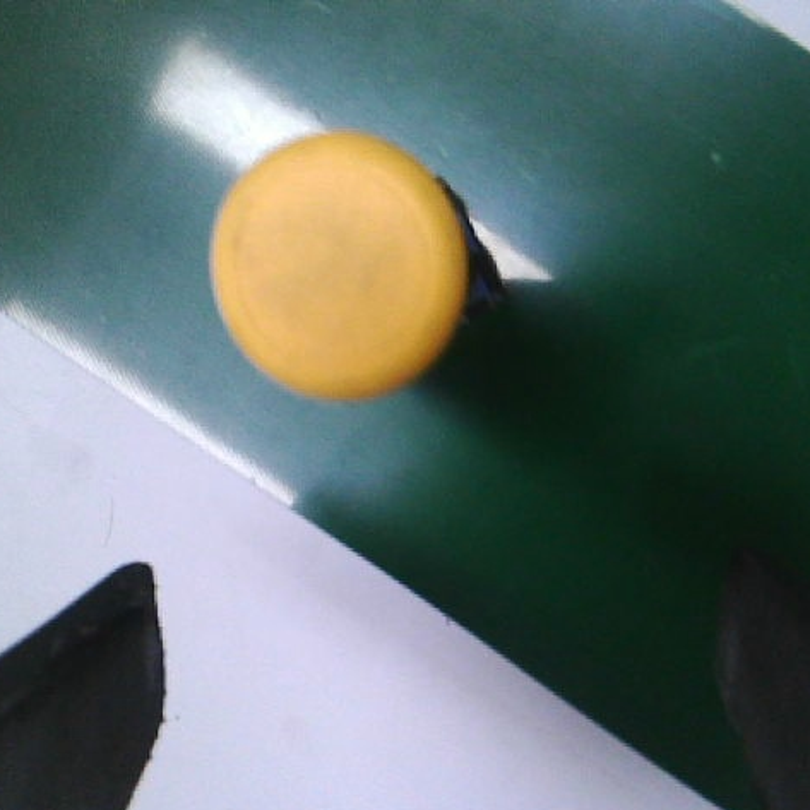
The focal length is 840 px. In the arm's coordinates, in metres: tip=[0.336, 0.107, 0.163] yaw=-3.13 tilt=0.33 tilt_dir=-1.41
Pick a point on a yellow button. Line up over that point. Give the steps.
Yellow button: pixel (341, 256)
Where the gripper would land: (472, 514)
Gap right in the image ≈ -0.010 m
Gap up in the image ≈ 0.047 m
Image right, in the arm's axes = (cos(yaw), sin(yaw)) = (cos(-3.13), sin(-3.13)) = (-1.000, -0.012)
Image up, in the arm's axes = (-sin(yaw), cos(yaw)) = (0.012, -1.000)
Move = gap right × image right + gap up × image up = -0.010 × (-1.000, -0.012) + 0.047 × (0.012, -1.000) = (0.011, -0.047) m
Target = tip + move = (0.336, 0.107) + (0.011, -0.047) = (0.347, 0.060) m
Length of the move = √(0.011² + (-0.047)²) = 0.048 m
Lined up already (within 0.02 m)? 0.048 ≥ 0.02, so no
